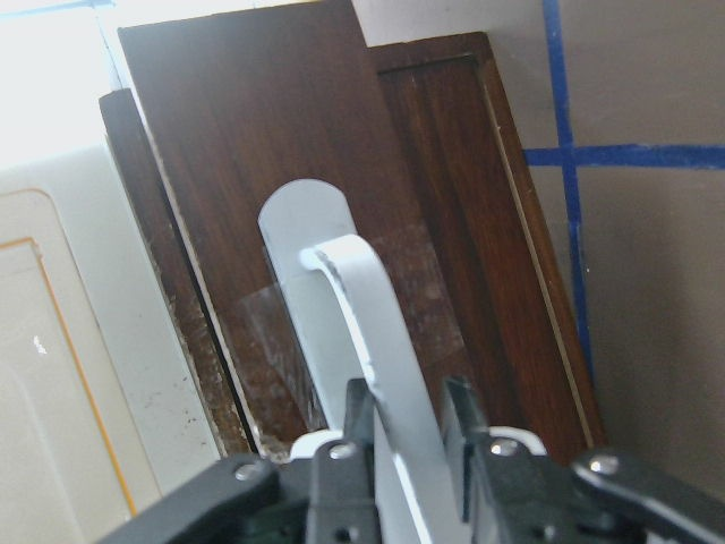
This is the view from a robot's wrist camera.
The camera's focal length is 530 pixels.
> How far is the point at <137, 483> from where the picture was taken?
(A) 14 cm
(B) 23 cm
B
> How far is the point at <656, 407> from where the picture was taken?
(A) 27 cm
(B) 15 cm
A
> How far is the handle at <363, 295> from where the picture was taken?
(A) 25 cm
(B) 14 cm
B
